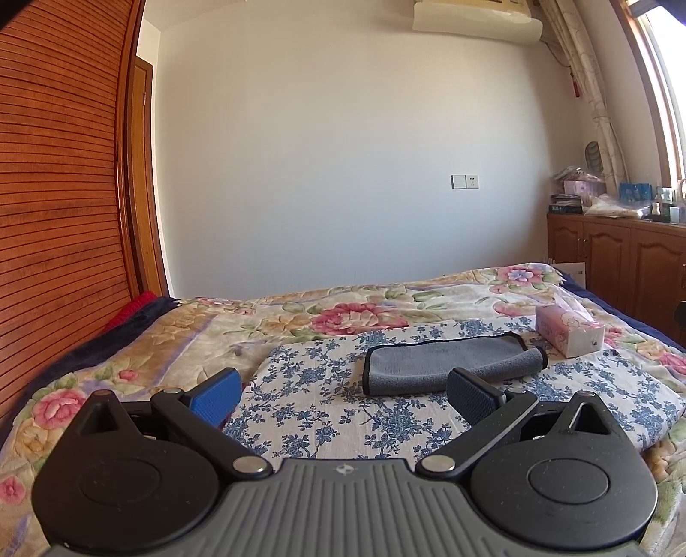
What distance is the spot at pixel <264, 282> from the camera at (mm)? Maybe 1918mm.
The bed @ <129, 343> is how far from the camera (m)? I'd say 0.665m.
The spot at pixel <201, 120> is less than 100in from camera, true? yes
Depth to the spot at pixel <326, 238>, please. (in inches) 72.5in from the camera.
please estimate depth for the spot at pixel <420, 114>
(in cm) Maybe 163.4cm.
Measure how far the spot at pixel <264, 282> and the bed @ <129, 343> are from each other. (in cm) It's about 127.0cm.
